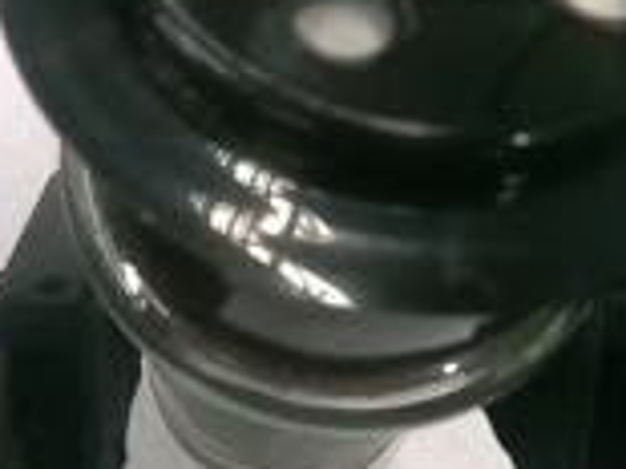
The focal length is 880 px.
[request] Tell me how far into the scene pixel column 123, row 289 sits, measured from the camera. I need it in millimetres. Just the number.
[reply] 73
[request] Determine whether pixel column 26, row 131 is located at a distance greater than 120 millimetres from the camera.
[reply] Yes
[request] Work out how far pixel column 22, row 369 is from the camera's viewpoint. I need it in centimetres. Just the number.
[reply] 7.5
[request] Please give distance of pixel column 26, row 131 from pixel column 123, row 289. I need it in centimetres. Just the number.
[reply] 11.3
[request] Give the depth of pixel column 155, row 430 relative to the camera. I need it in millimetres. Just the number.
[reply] 157
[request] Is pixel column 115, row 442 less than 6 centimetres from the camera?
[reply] No
